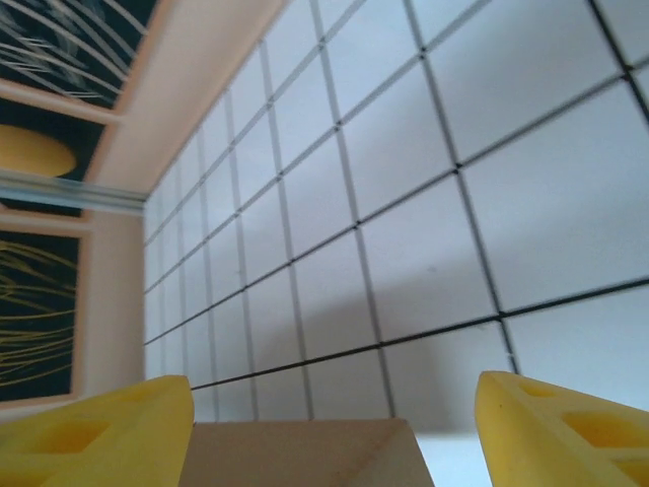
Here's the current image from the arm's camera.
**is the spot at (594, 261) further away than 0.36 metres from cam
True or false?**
False

